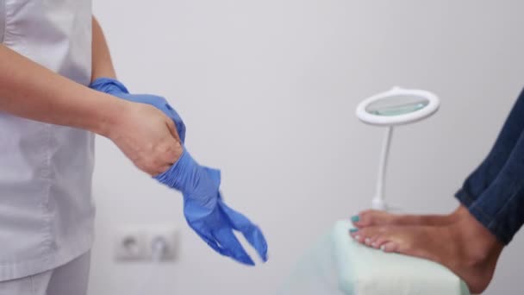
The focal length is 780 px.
(1) Find the real distance, not the image one, between the electrical outlet at (147, 243) and the blue nitrile glove at (212, 210). Measure in metres. A rough figure will do.
Solution: About 0.8 metres.
(2) Camera-to-electrical outlet at (147, 243) range? Measure in metres. A rough figure will do.
Solution: About 1.9 metres.
